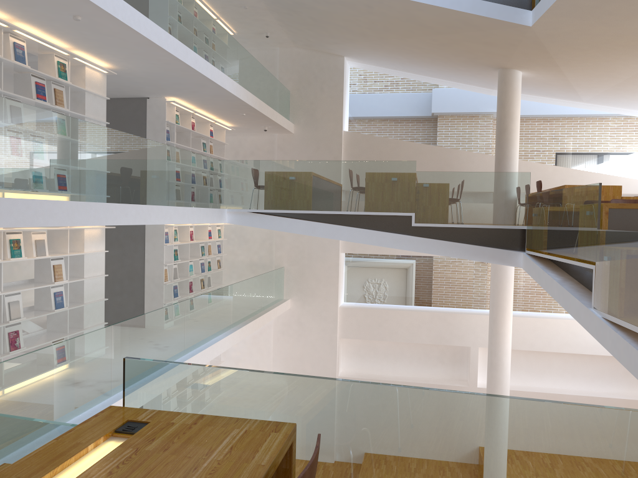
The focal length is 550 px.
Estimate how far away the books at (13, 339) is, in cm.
590.7
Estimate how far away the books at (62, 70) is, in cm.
653.8
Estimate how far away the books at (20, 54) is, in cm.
585.0
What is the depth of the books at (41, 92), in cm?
619.1
